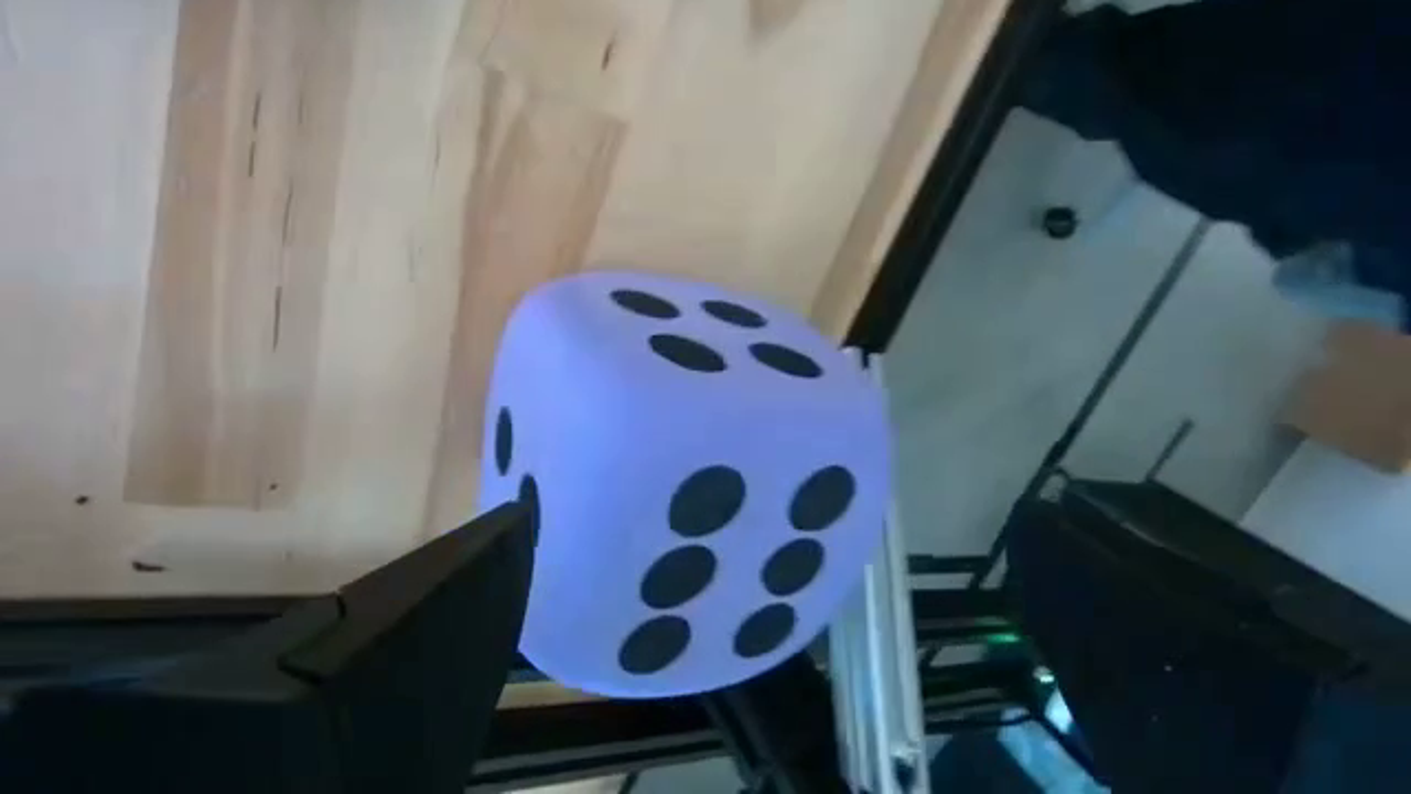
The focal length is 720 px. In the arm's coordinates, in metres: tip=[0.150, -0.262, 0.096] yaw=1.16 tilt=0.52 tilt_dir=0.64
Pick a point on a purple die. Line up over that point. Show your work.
Purple die: at (684, 519)
Going straight down, the gripper lands at: (704, 438)
Offset right in the image ≈ -0.005 m
Offset up in the image ≈ -0.018 m
Image right, in the arm's axes = (cos(yaw), sin(yaw)) = (cos(1.16), sin(1.16)) = (0.399, 0.917)
Image up, in the arm's axes = (-sin(yaw), cos(yaw)) = (-0.917, 0.399)
Move = offset right × image right + offset up × image up = -0.005 × (0.399, 0.917) + (-0.018) × (-0.917, 0.399) = (0.015, -0.012) m
Target = tip + move = (0.150, -0.262) + (0.015, -0.012) = (0.165, -0.274) m
Length of the move = √(0.015² + (-0.012)²) = 0.019 m
Lined up to begin with (within 0.02 m)? 0.019 < 0.02, so yes
